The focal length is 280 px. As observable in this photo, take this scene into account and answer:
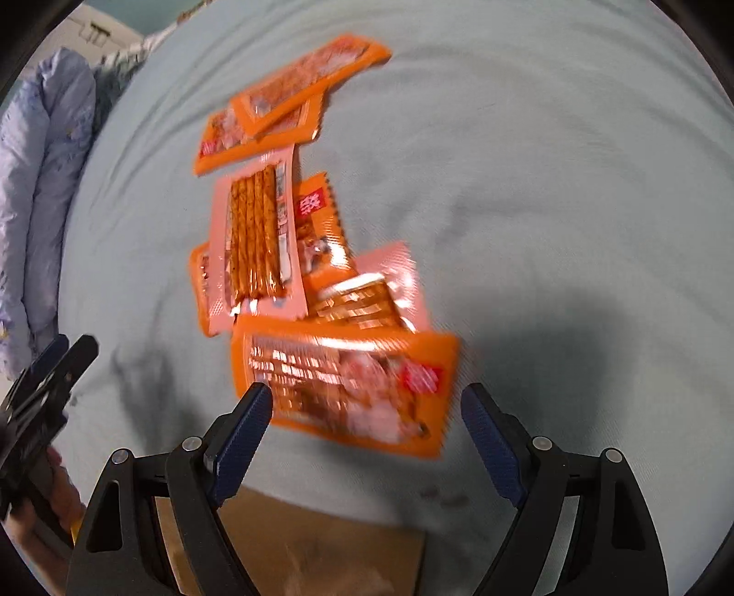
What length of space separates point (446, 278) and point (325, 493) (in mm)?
181

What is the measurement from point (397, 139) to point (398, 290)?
115 mm

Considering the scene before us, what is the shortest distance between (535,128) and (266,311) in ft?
0.804

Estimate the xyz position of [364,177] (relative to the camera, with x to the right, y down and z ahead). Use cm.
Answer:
(-0.1, -9.7, 18.9)

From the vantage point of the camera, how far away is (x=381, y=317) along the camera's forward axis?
17.6 cm

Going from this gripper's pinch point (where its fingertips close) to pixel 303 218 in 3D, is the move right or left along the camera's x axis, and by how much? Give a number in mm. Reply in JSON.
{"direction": "left", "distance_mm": 46}

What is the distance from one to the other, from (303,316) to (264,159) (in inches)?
5.82

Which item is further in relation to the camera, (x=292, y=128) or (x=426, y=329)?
(x=292, y=128)

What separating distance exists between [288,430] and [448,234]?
7.04 inches

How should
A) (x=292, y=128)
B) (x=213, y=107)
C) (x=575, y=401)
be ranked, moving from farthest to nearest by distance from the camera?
(x=213, y=107)
(x=292, y=128)
(x=575, y=401)

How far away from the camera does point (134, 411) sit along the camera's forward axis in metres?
0.259

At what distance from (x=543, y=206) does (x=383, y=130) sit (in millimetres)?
130

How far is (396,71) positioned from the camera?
0.611 ft

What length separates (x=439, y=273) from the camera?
17.2 centimetres

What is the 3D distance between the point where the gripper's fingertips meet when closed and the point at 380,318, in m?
0.058

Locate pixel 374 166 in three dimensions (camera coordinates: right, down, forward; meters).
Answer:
(0.006, -0.105, 0.188)

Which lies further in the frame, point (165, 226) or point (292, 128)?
point (165, 226)

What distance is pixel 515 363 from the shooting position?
15.5 centimetres

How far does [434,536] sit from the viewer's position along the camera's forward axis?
161 millimetres

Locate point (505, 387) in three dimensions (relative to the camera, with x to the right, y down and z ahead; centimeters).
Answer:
(8.6, 4.6, 15.6)

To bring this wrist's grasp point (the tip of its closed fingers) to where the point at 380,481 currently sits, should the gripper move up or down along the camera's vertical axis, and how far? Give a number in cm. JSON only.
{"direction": "down", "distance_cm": 8.4}

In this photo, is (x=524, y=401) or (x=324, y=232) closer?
(x=524, y=401)

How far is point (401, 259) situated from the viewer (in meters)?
0.178

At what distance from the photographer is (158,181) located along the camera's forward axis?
0.268 m

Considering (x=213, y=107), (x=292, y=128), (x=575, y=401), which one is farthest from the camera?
(x=213, y=107)

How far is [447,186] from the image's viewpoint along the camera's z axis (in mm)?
172

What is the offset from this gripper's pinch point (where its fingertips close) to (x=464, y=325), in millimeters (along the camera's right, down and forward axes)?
(59, -28, 37)
